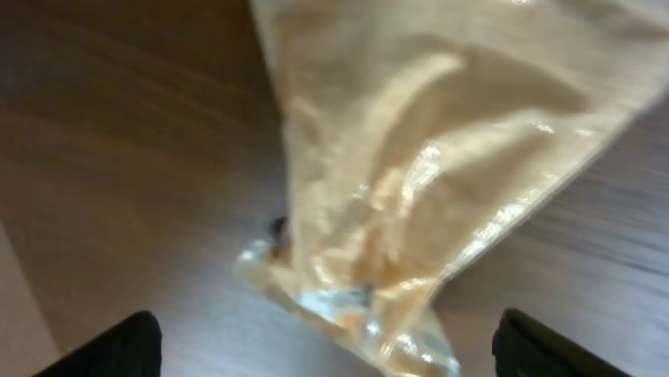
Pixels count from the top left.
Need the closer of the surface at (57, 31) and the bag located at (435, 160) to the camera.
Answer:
The bag located at (435, 160)
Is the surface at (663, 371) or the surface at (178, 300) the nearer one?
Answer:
The surface at (663, 371)
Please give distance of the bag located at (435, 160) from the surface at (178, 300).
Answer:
~8.8in
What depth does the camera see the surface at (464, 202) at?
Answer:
~6.9in
